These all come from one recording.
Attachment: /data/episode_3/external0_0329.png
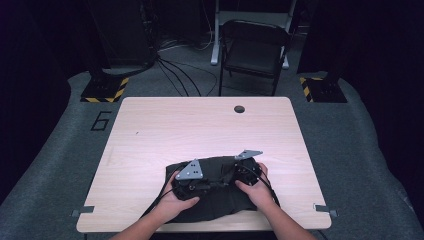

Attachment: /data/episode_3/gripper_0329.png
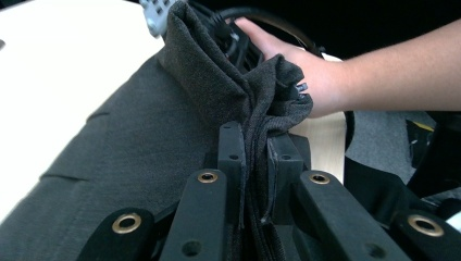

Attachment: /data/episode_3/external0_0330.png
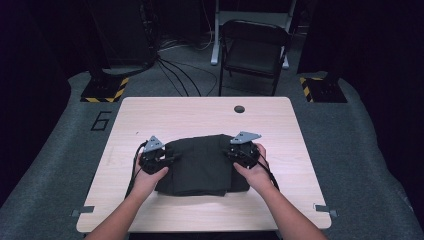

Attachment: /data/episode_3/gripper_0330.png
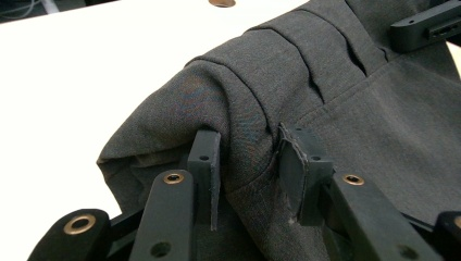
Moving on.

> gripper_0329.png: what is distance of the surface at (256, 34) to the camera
Approximately 20.8 cm.
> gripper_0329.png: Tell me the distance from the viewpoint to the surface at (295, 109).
Maybe 12.6 cm.
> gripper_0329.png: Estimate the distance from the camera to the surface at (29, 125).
Roughly 25.5 cm from the viewpoint.
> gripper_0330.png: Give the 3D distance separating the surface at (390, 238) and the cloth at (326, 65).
They're about 13.0 cm apart.
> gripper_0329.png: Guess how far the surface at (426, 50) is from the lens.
It's about 20.7 cm away.
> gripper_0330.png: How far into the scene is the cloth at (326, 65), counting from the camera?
About 15.8 cm from the camera.
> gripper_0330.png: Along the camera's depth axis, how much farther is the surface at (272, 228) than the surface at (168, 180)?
Roughly 2.6 cm.
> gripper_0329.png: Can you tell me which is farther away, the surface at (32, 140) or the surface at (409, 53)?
The surface at (32, 140) is further.
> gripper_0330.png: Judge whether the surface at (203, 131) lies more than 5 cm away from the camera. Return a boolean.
true
